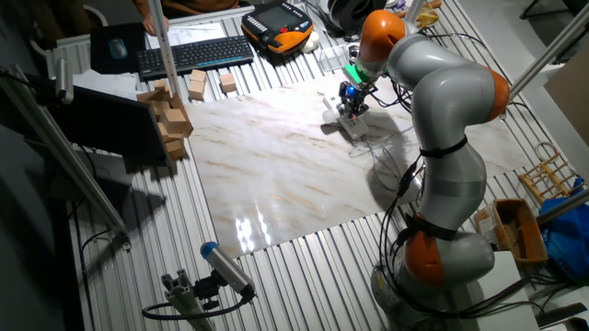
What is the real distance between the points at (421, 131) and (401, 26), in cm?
41.9
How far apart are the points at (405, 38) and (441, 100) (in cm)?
28.2
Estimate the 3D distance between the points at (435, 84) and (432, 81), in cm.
1.4
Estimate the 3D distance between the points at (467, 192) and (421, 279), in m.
0.23
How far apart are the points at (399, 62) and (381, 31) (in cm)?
16.4
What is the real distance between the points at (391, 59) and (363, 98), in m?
0.36
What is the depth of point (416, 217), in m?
0.99
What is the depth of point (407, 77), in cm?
104.0
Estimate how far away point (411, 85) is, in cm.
104.8
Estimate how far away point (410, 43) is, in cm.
104.7
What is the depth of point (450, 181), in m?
0.93
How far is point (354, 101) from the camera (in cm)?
146.3
